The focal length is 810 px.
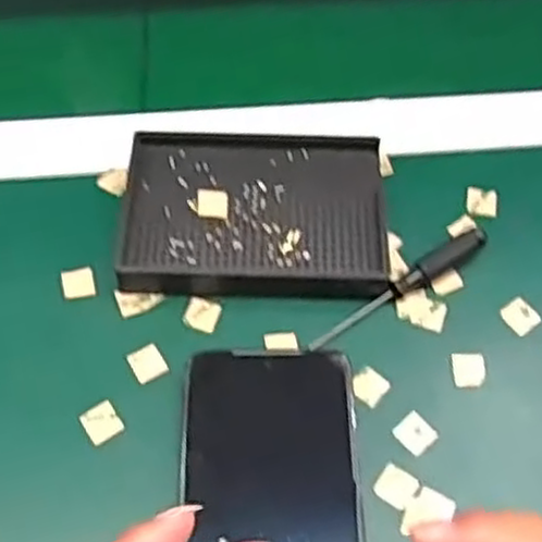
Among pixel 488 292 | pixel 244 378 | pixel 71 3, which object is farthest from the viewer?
pixel 71 3

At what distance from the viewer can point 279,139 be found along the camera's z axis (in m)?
0.454

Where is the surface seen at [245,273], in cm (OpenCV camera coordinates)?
(-1.3, 0.1, 41.1)

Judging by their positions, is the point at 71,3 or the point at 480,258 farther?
the point at 71,3

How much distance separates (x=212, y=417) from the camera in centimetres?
37.2

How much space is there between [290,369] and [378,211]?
0.098 metres

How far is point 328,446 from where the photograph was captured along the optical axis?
0.369 metres

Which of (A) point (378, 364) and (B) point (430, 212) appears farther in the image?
(B) point (430, 212)

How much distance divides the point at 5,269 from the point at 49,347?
0.174ft

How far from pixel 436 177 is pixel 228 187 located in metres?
0.119

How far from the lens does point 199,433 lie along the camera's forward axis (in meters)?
0.369

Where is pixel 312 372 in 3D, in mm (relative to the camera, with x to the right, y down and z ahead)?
(19, 47, 380)

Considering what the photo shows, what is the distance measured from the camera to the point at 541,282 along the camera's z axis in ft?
1.393

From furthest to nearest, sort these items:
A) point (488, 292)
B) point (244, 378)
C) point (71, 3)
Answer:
point (71, 3) → point (488, 292) → point (244, 378)

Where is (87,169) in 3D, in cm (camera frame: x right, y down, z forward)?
(-10.5, -5.8, 45.7)

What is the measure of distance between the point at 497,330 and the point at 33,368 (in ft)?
0.760

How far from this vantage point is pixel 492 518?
0.238m

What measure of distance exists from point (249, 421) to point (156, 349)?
0.062 m

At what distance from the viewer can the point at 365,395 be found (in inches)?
15.34

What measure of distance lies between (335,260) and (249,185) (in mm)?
65

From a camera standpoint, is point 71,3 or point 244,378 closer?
point 244,378

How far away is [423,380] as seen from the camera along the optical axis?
39.6 centimetres

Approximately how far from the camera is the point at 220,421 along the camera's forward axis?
37.2cm
